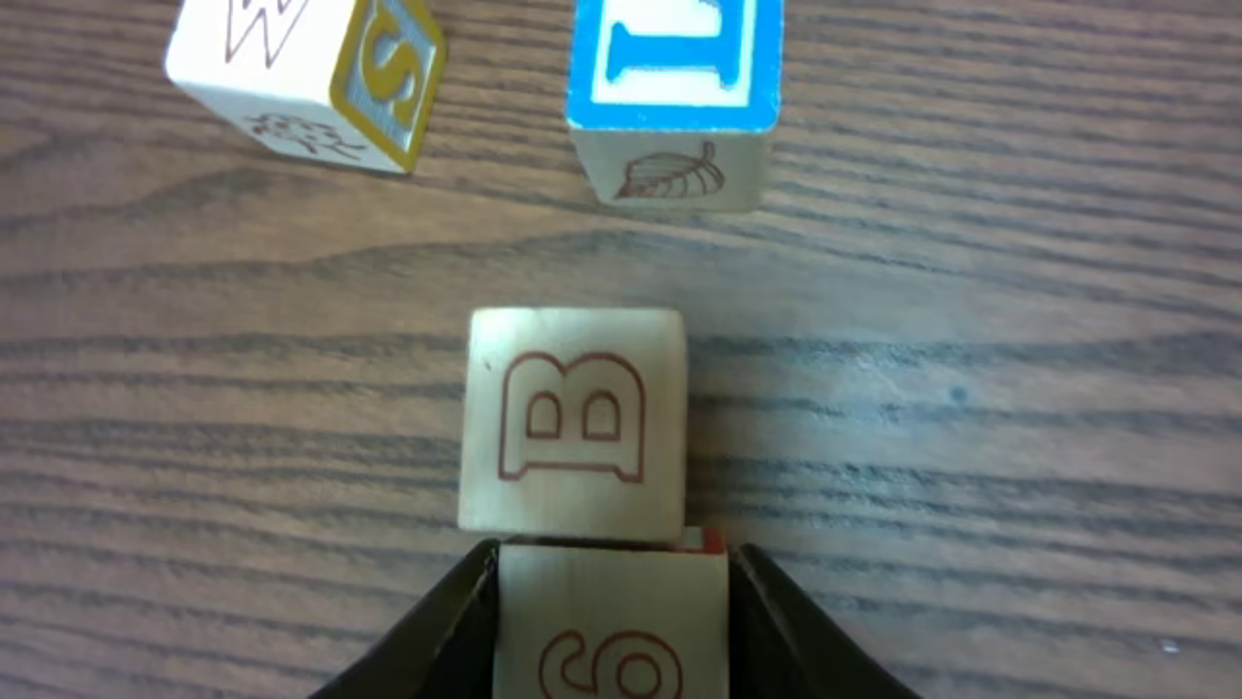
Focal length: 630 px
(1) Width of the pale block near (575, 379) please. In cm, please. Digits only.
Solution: 2.9
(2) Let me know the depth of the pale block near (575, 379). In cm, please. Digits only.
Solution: 8.3
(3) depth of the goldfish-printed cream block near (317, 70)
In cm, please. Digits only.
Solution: 9.8
